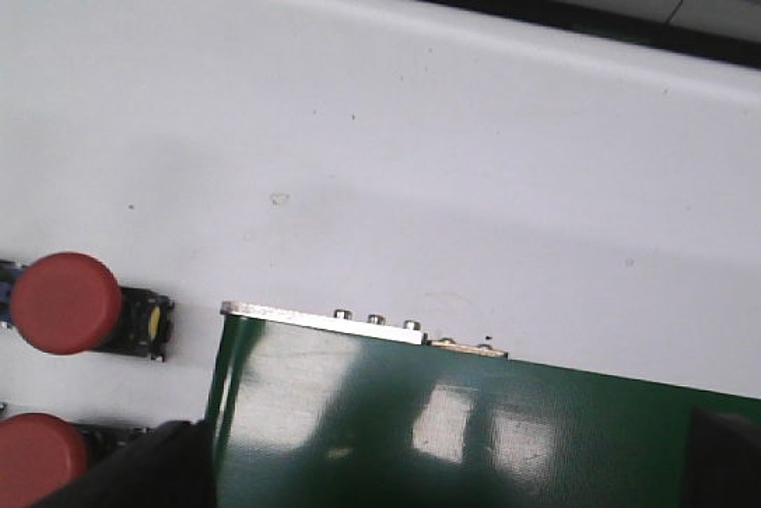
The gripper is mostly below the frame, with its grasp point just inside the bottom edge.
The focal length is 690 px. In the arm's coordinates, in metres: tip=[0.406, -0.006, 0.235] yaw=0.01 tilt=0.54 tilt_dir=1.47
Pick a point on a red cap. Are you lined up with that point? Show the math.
Red cap: at (66, 294)
Where the gripper would land: (406, 462)
Error right in the image ~ -0.127 m
Error up in the image ~ 0.056 m
Image right, in the arm's axes = (cos(yaw), sin(yaw)) = (cos(0.01), sin(0.01)) = (1.000, 0.010)
Image up, in the arm's axes = (-sin(yaw), cos(yaw)) = (-0.010, 1.000)
Move = error right * image right + error up * image up = -0.127 * (1.000, 0.010) + 0.056 * (-0.010, 1.000) = (-0.128, 0.055) m
Goal = tip + move = (0.406, -0.006) + (-0.128, 0.055) = (0.278, 0.049) m
Distance to move = sqrt((-0.128)**2 + 0.055**2) = 0.139 m
Lined up (within 0.02 m)? 0.139 >= 0.02, so no
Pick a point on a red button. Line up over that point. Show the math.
Red button: at (42, 448)
Where the gripper would land: (406, 462)
Error right in the image ~ -0.129 m
Error up in the image ~ 0.001 m
Image right, in the arm's axes = (cos(yaw), sin(yaw)) = (cos(0.01), sin(0.01)) = (1.000, 0.010)
Image up, in the arm's axes = (-sin(yaw), cos(yaw)) = (-0.010, 1.000)
Move = error right * image right + error up * image up = -0.129 * (1.000, 0.010) + 0.001 * (-0.010, 1.000) = (-0.129, 0.000) m
Goal = tip + move = (0.406, -0.006) + (-0.129, 0.000) = (0.277, -0.006) m
Distance to move = sqrt((-0.129)**2 + 0.000**2) = 0.129 m
Lined up before moving (within 0.02 m)? 0.129 >= 0.02, so no
